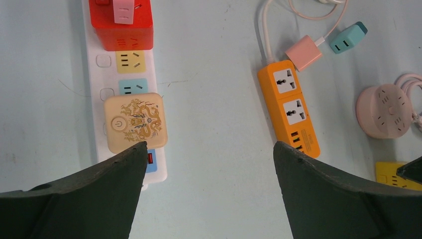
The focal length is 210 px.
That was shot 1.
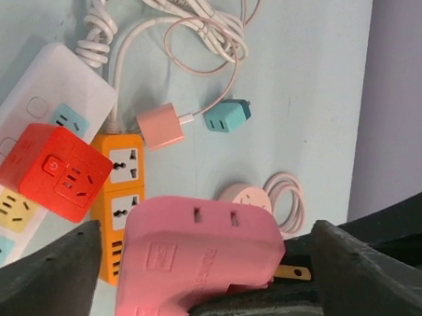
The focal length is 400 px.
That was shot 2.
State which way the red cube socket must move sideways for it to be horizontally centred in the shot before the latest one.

Right.

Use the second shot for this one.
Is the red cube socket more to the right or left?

Left.

